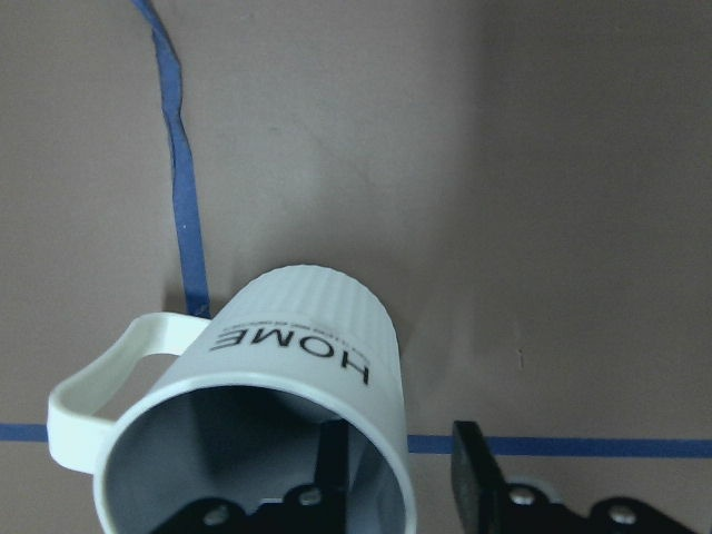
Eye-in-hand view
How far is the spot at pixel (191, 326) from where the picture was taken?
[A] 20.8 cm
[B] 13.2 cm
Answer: [A]
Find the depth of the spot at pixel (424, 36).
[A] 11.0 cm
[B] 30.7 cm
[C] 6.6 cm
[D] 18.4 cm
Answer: [D]
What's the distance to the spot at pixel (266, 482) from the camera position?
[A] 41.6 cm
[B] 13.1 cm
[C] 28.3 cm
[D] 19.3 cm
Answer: [D]
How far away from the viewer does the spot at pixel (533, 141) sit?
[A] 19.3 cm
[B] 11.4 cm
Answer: [A]
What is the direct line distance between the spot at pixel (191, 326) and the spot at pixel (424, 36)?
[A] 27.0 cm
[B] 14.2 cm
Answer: [B]
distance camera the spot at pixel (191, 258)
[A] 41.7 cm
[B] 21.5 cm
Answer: [B]
